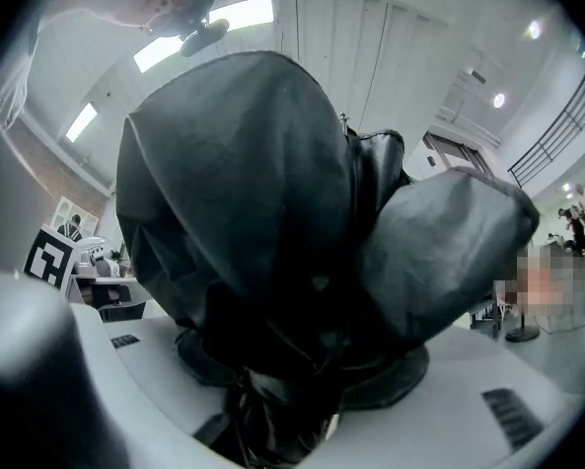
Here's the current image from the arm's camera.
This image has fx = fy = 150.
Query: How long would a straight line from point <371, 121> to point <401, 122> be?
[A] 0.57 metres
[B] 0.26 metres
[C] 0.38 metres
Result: [C] 0.38 metres
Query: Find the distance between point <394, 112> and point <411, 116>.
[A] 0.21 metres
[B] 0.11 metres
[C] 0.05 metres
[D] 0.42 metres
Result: [A] 0.21 metres
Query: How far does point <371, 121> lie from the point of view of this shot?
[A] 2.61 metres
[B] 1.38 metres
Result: [B] 1.38 metres
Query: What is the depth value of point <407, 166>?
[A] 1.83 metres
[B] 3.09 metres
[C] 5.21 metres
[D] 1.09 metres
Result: [A] 1.83 metres
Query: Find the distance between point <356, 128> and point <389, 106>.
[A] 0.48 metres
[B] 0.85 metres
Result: [A] 0.48 metres
